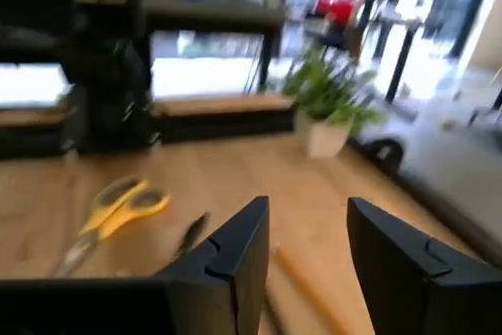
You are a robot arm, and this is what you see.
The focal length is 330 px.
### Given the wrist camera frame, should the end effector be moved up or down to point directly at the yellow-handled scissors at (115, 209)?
Down.

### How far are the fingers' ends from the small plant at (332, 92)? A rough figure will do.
~37 centimetres.

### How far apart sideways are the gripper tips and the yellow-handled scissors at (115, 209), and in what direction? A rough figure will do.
Left by 20 centimetres.

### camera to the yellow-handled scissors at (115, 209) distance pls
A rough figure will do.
~36 centimetres.

